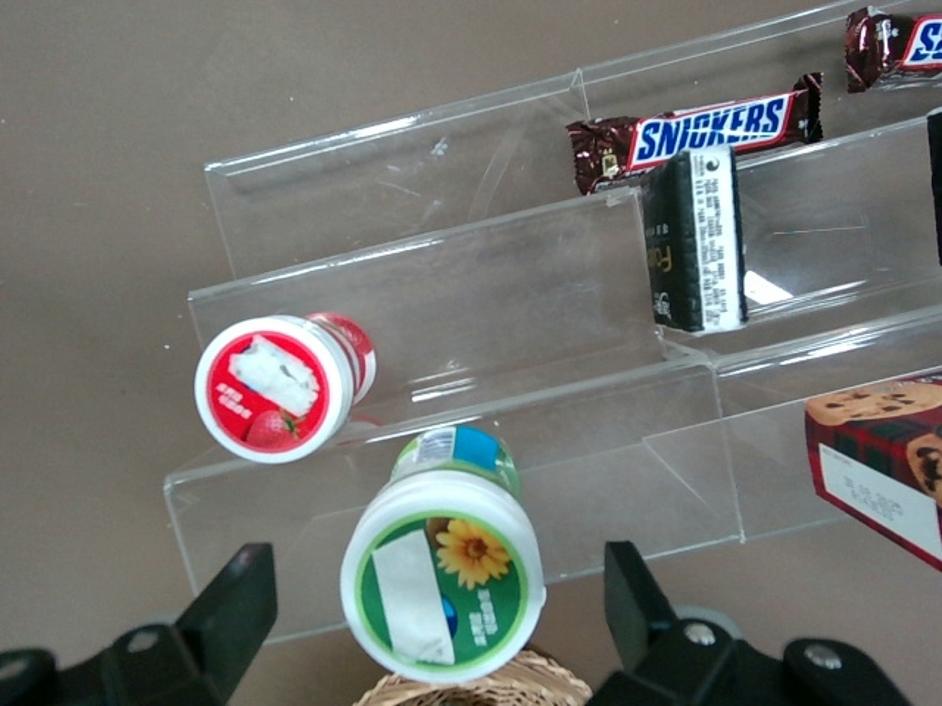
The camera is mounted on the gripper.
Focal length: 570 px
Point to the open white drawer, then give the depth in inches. not in the image
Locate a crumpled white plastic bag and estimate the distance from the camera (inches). not in frame
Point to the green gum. 443,571
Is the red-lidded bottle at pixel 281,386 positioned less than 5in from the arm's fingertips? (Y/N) Y
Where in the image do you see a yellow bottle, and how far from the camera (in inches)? not in view
